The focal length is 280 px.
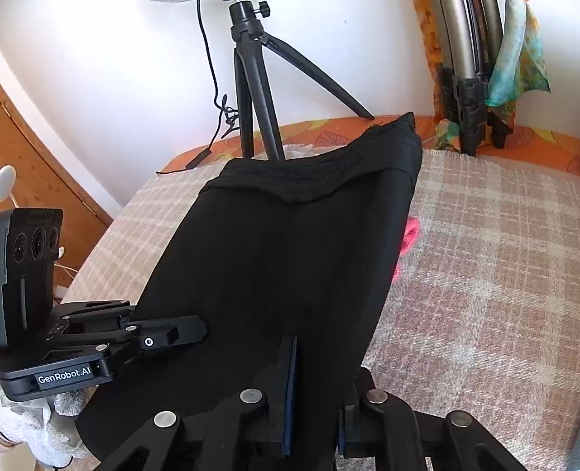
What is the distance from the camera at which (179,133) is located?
580 mm

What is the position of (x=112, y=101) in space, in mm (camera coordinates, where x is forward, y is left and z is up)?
(597, 494, 388)

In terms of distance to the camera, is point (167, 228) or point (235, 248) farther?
point (167, 228)

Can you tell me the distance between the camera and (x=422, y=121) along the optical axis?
0.267 metres

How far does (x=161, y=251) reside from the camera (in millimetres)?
309

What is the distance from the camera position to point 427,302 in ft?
0.450

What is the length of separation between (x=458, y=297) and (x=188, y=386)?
16.6 cm

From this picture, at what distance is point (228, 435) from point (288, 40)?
369mm

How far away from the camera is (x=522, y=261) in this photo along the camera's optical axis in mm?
122

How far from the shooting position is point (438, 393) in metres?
0.103

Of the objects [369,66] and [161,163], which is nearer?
[369,66]

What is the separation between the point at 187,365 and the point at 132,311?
5.9 centimetres

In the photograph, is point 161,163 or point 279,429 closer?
point 279,429

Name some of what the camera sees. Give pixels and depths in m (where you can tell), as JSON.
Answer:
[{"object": "waistband", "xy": [314, 183]}, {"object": "tripod", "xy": [254, 92], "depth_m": 0.244}]

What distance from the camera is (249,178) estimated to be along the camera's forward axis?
20.9 centimetres

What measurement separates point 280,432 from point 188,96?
547mm

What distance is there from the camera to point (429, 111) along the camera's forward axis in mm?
268

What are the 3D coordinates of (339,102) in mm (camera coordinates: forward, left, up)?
(329, -61, 174)
